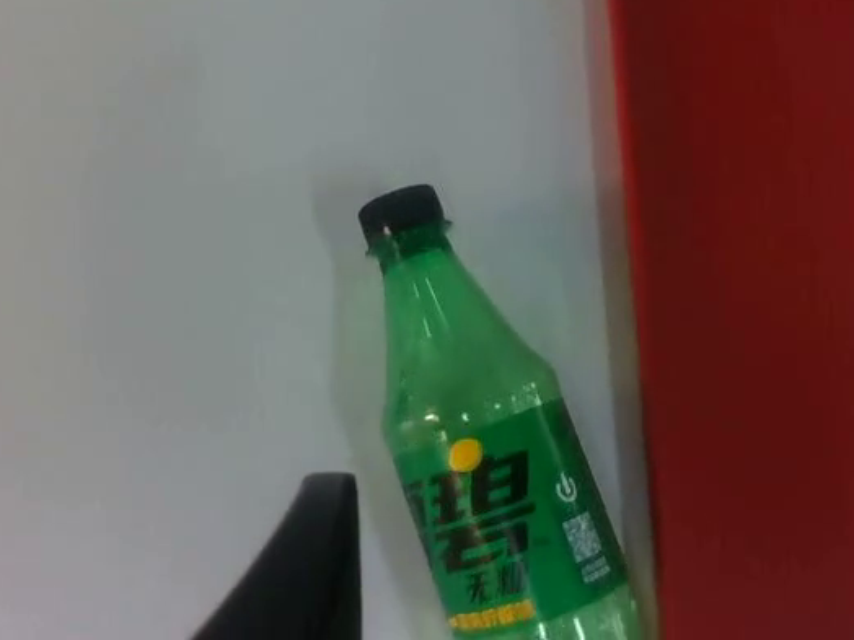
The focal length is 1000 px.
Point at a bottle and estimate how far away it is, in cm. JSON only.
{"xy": [489, 461], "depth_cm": 30.2}
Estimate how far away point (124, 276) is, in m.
0.35
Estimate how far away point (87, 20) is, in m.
0.37
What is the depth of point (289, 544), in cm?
9.7
